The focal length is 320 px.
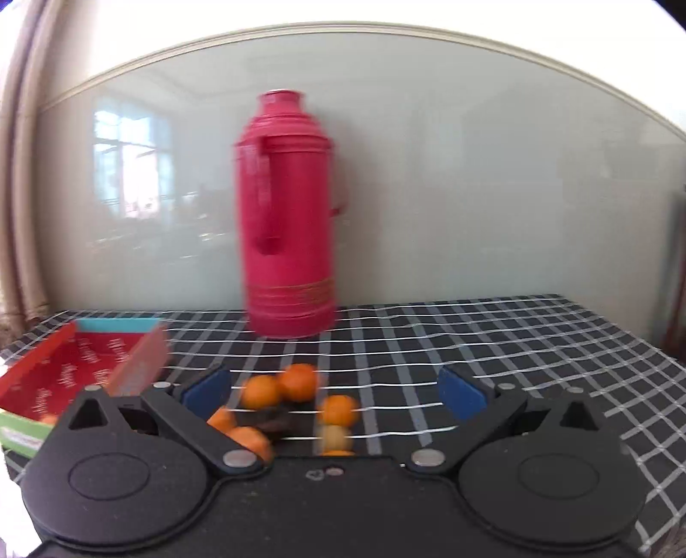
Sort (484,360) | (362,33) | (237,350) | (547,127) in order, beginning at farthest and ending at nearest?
(547,127), (362,33), (237,350), (484,360)

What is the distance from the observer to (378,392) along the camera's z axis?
0.32 metres

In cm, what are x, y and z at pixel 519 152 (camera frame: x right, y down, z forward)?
(37.0, -28.0, 52.1)

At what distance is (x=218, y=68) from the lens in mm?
472

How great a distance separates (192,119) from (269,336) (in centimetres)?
43.0

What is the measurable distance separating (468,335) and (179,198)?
55.7 centimetres

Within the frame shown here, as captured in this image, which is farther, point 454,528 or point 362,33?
point 362,33

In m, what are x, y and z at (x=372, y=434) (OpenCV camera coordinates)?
(0.033, 0.126, 0.262)

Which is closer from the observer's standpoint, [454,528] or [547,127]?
[454,528]

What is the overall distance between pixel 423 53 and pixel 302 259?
1.530ft

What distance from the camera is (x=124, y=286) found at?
0.58 m

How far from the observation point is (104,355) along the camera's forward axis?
1.235 ft

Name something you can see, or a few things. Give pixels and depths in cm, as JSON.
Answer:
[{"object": "table", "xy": [493, 339], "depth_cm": 42.1}, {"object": "tabletop", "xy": [515, 344], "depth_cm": 40.1}, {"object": "loose fruits", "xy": [274, 392], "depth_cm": 28.8}, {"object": "wall", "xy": [472, 172], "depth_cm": 53.4}, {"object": "flask", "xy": [287, 215], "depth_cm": 40.8}]

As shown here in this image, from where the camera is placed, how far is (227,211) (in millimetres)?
549

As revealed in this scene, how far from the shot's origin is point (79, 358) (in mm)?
353

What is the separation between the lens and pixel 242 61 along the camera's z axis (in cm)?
47.0

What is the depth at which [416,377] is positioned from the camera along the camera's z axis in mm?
345

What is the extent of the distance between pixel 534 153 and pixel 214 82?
0.65 meters
